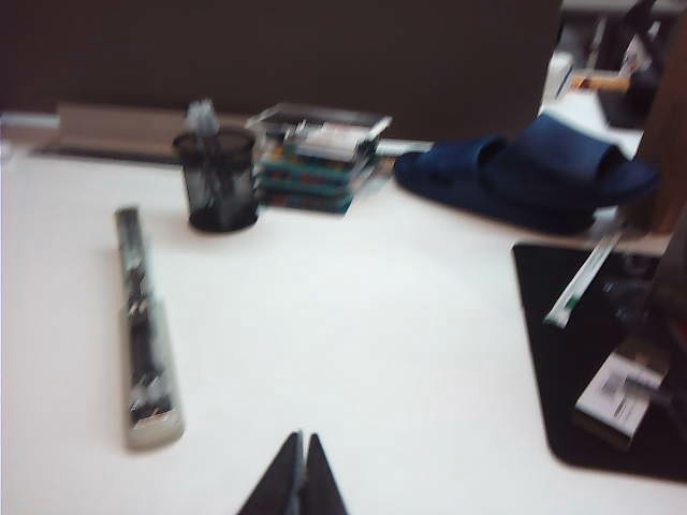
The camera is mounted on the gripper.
Where along the depth axis is the surface at (652, 165), counting from the camera in millimeters? Digits only.
542
Please tell me the depth of the surface at (267, 332) as seen from the camera. (Unit: millimeters) Digits only.
423
Is the black mat seen at (601, 355) farther from the camera than the surface at (231, 26)?
No
Estimate depth: the stapler seen at (145, 343). (Unit: millimeters) Digits only.
372
Camera-to-surface at (651, 133) range in millimeters? Digits only.
561
Of the surface at (353, 137) and the surface at (627, 382), which one is farther from the camera?
surface at (353, 137)
